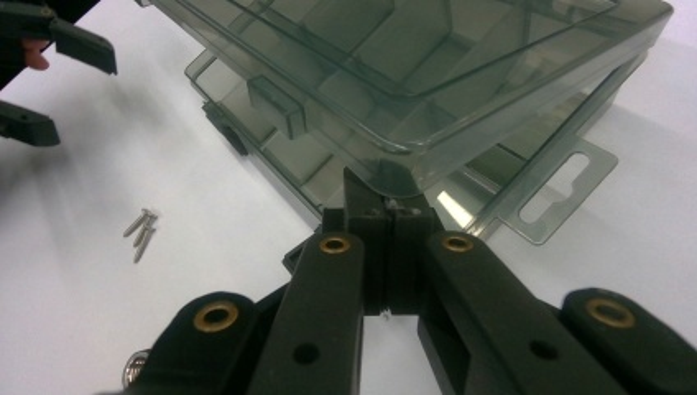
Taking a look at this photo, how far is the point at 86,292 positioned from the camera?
0.765 ft

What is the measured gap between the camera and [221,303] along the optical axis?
62 millimetres

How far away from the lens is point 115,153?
286 mm

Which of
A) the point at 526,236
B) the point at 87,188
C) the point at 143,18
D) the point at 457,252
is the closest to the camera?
the point at 457,252

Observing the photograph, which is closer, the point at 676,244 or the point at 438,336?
the point at 438,336

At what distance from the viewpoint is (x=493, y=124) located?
0.287 feet

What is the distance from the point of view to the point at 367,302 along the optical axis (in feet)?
0.277

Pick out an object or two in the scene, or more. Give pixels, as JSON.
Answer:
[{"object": "box lid", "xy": [428, 74]}]

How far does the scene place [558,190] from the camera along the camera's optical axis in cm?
12.6

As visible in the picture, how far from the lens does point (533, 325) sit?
5.4 centimetres

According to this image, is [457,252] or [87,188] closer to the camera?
[457,252]

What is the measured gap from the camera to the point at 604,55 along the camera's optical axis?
99 mm

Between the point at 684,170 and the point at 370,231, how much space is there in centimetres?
14.5

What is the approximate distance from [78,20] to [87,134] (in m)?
0.260

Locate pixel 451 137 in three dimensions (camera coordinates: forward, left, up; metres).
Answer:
(0.080, -0.023, 0.013)

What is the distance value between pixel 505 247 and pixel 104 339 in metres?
0.229

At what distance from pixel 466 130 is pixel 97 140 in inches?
13.04

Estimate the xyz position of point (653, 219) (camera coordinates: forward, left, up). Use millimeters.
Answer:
(140, -121, -9)
